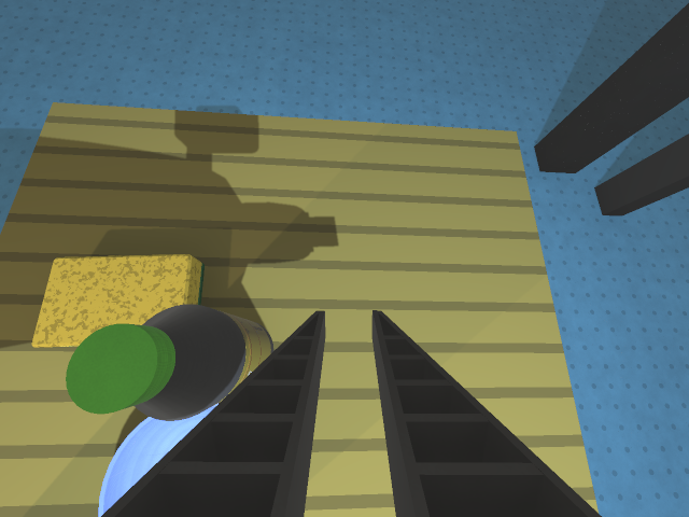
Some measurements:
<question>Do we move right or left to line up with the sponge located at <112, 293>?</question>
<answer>left</answer>
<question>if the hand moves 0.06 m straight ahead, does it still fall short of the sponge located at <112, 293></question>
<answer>Yes.</answer>
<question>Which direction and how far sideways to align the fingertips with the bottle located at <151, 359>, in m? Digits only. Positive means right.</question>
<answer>-0.071</answer>
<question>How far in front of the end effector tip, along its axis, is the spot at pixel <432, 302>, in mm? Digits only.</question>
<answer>153</answer>
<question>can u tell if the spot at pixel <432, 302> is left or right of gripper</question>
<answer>right</answer>
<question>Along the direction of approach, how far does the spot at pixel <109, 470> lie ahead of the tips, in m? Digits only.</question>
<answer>0.035</answer>
